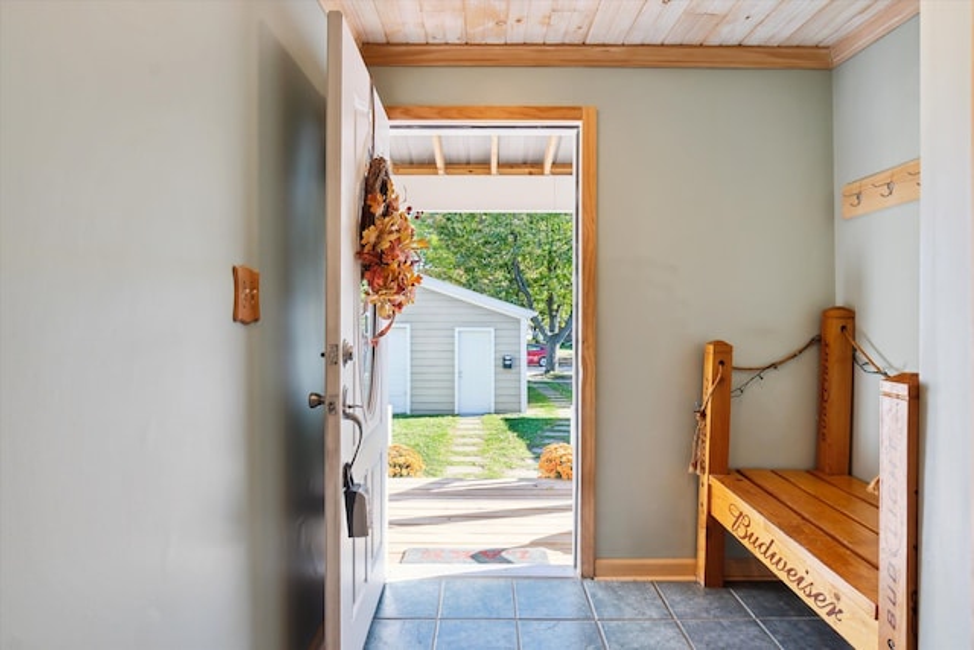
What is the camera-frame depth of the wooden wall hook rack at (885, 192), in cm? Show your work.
Edge pixels: (841, 200), (920, 178)
Actual size across the line of sight ≈ 31.5 cm
Size in the image = sqrt((920 - 841)^2 + (200 - 178)^2) = 82 px
Focal length ≈ 580 px
Depth = focal length * actual size / size in the image = 580 * 31.5 / 82 = 222.8 cm
